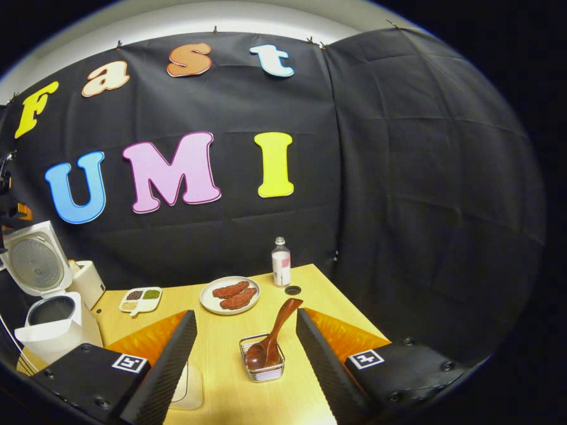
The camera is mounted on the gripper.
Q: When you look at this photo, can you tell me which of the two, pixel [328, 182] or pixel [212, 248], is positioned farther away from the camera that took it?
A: pixel [328, 182]
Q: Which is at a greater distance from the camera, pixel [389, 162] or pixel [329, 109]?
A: pixel [329, 109]
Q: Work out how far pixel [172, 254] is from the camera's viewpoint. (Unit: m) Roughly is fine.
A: 0.71
